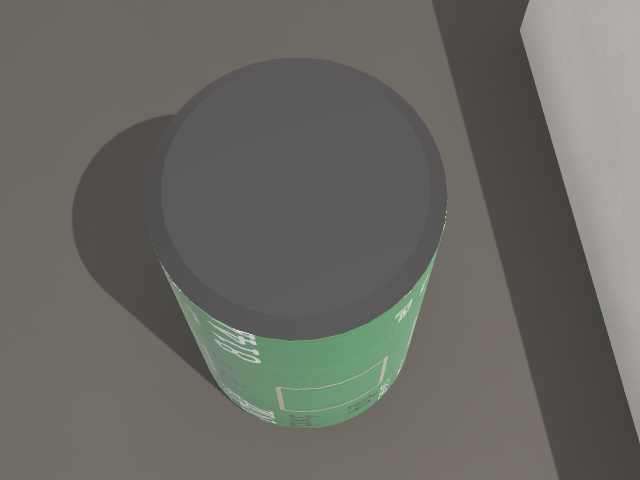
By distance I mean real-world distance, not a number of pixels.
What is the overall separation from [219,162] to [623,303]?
14.9 centimetres

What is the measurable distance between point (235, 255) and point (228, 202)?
0.01 m

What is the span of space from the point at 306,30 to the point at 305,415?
0.14 metres

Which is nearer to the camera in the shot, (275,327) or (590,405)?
(275,327)

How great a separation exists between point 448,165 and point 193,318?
0.468 ft

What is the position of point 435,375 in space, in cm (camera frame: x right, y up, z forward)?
(3.6, -4.2, 35.4)

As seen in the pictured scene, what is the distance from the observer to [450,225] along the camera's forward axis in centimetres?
37.0

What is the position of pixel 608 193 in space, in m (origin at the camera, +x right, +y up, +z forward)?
(0.084, 0.014, 0.331)

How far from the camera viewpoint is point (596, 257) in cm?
35.4

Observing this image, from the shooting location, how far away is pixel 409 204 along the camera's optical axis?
0.793ft

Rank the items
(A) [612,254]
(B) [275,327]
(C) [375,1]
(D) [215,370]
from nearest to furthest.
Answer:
(B) [275,327] < (D) [215,370] < (A) [612,254] < (C) [375,1]

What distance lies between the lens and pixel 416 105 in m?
0.38

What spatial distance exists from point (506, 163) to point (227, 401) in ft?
0.40

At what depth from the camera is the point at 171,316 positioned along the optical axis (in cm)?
36.0

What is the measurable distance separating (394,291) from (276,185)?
34 mm

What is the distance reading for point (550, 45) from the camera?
0.36 m

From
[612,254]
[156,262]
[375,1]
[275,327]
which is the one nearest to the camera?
[275,327]

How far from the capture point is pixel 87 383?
0.35 meters

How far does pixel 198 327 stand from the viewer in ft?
0.87

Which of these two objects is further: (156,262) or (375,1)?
(375,1)

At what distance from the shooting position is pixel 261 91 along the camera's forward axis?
25.1 centimetres

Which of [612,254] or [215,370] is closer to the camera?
[215,370]

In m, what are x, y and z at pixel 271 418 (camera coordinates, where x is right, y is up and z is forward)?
(-0.014, -0.053, 0.335)
